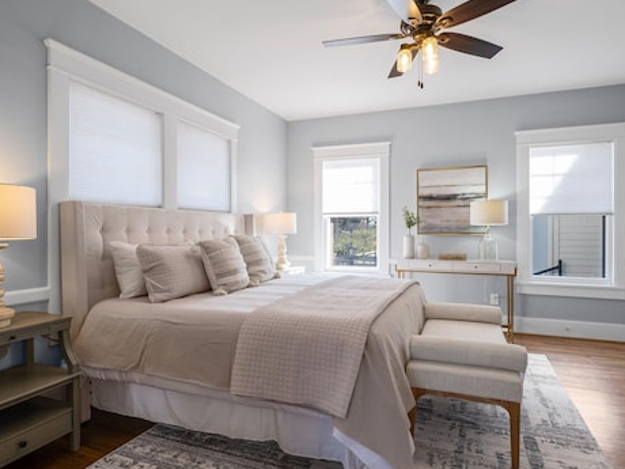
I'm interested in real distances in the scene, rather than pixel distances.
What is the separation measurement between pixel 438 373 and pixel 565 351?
2701mm

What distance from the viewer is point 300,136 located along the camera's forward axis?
224 inches

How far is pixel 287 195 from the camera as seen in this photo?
5738 millimetres

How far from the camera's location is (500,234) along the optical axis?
480cm

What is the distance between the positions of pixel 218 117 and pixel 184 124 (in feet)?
1.57

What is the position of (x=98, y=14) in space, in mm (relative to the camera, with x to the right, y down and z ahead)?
(-1529, -1575, 2899)

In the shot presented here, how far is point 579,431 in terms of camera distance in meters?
2.39

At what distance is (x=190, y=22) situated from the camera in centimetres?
309

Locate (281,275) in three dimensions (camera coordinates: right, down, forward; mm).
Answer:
(-306, 408, 4073)

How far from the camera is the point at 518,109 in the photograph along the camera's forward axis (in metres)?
4.70

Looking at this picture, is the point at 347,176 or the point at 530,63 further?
the point at 347,176

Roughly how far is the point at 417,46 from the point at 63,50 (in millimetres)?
2292

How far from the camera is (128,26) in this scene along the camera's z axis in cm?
314

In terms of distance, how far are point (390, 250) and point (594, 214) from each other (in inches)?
90.7

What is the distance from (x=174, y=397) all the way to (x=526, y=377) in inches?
106

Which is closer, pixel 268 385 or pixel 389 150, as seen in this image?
pixel 268 385

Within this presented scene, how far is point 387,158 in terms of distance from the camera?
5.26m

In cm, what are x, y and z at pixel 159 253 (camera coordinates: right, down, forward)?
(-104, 13, 276)

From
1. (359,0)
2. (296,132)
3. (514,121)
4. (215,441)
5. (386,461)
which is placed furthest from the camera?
(296,132)

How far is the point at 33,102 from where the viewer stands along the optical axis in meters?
2.48

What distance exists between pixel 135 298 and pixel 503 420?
2.49 m

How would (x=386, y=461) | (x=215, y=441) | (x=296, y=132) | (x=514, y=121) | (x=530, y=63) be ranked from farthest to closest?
1. (x=296, y=132)
2. (x=514, y=121)
3. (x=530, y=63)
4. (x=215, y=441)
5. (x=386, y=461)
